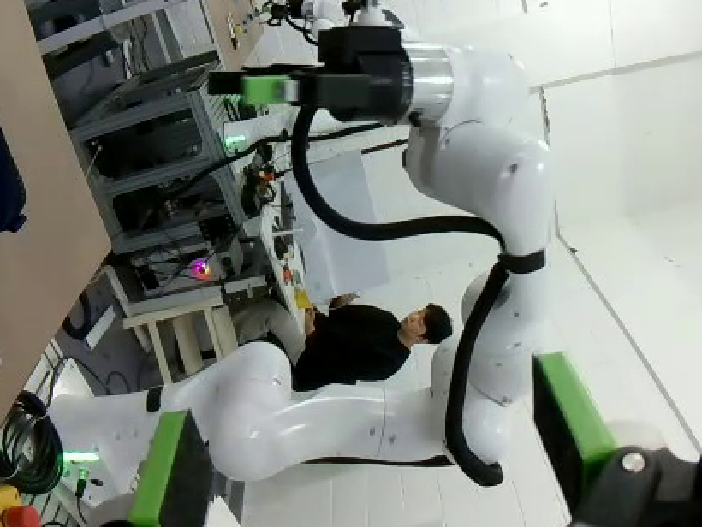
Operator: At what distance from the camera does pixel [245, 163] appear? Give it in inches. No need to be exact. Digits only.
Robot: 99
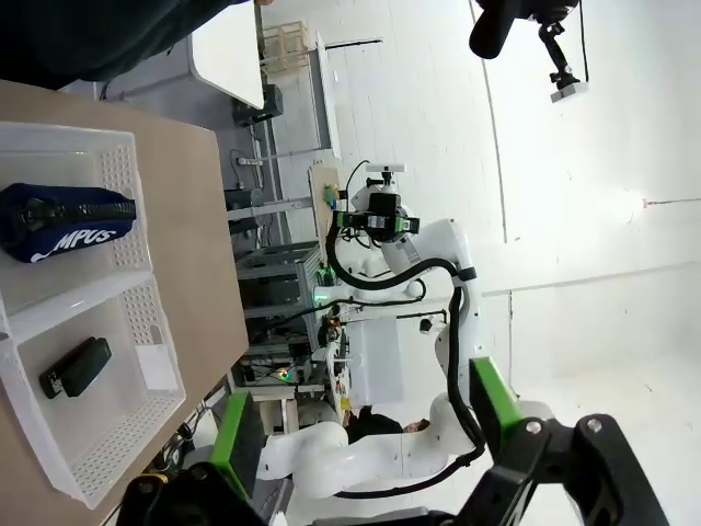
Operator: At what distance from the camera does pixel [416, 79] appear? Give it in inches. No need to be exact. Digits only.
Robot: 139
